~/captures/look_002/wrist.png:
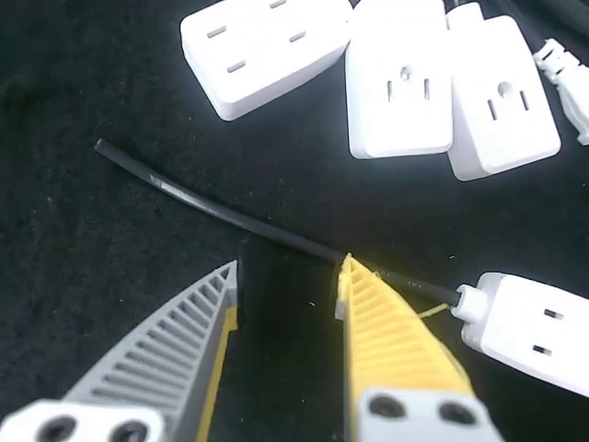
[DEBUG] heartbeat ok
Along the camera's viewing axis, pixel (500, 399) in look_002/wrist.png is 14.6 centimetres out.
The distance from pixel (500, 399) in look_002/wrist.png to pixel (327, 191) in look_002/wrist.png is 9.4 centimetres.
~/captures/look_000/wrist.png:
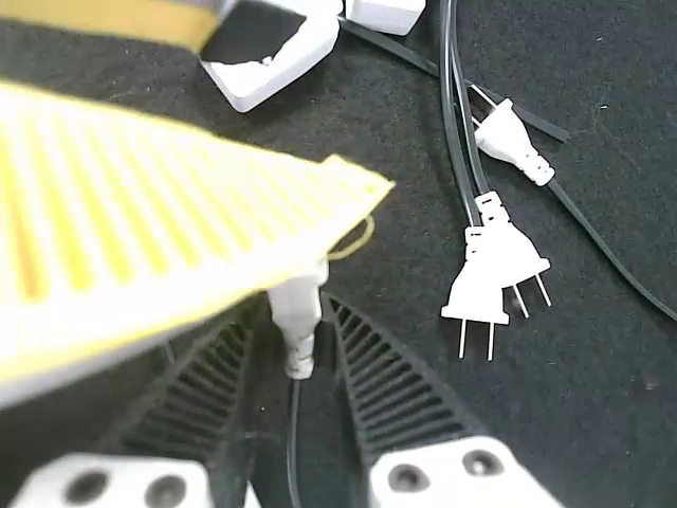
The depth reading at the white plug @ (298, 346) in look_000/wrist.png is 11.4 centimetres.
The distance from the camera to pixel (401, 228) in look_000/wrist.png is 19.6 centimetres.
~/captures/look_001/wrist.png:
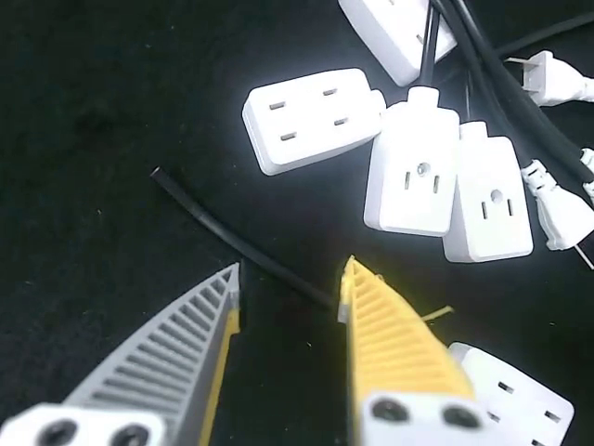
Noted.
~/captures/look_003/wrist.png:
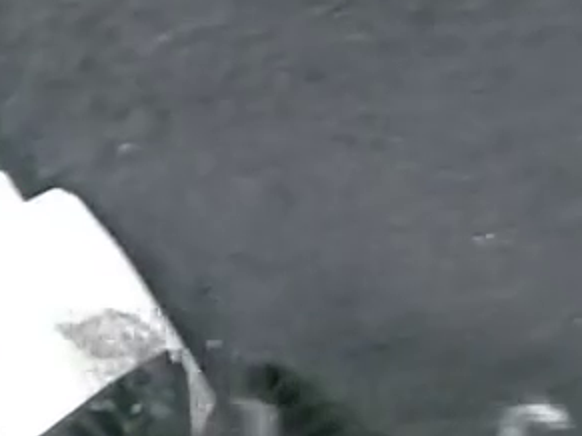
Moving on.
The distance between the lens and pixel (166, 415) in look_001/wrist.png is 7.6 centimetres.
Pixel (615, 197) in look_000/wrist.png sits 22.4 centimetres from the camera.
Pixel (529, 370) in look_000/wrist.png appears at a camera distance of 19.7 centimetres.
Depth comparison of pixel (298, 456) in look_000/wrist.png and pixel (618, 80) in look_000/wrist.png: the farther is pixel (618, 80) in look_000/wrist.png.
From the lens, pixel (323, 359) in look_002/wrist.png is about 14.3 centimetres away.
